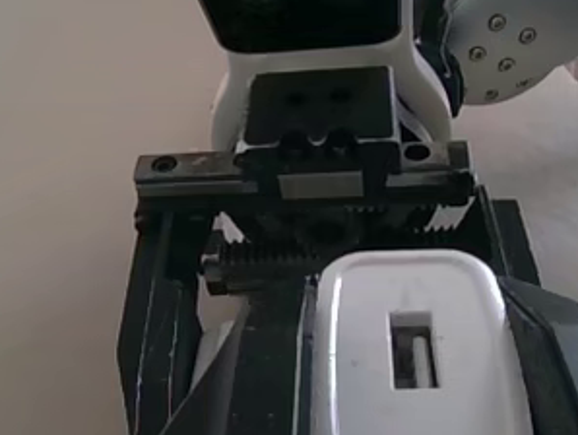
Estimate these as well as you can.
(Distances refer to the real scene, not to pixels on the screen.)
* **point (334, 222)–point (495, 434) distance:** 13cm
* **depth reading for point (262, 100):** 18cm
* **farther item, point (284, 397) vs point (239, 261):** Point (239, 261)
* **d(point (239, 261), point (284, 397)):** 13cm
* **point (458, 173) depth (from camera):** 19cm
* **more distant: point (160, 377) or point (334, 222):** Point (334, 222)
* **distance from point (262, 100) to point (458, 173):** 5cm
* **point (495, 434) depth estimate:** 7cm
